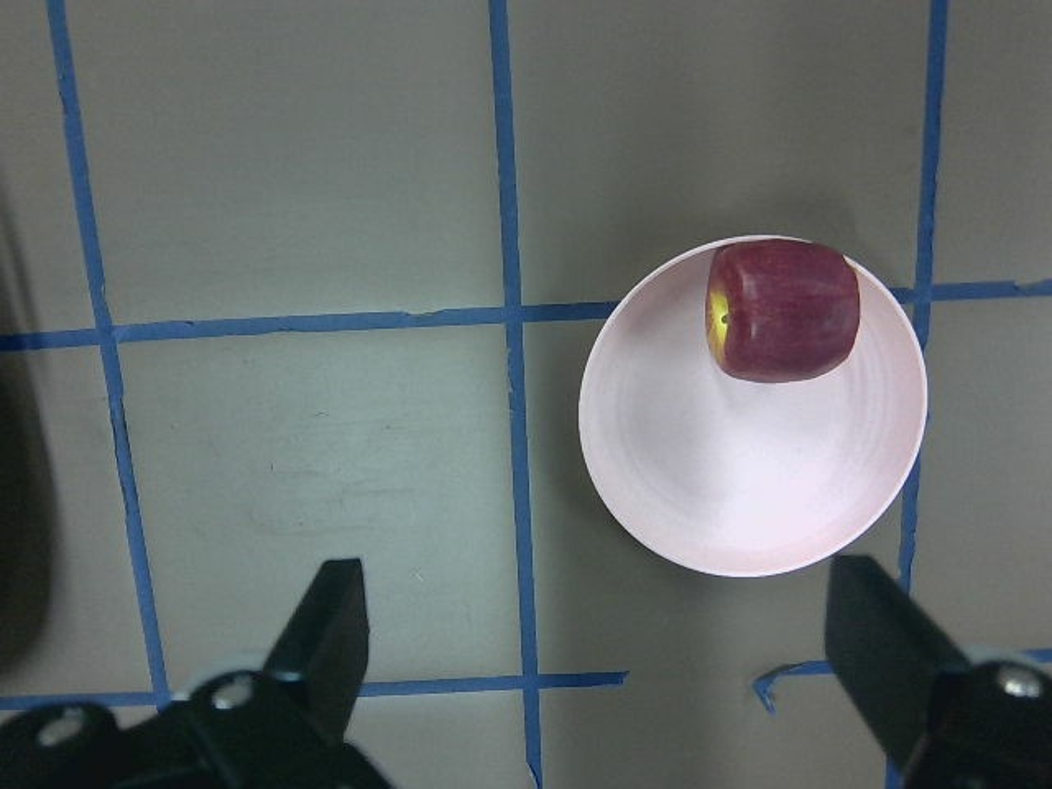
[request] Quick check: width of the apple?
[reply] 7.8 cm
[request] I need to know which of the plate and the apple is farther from the camera.
[reply] The plate
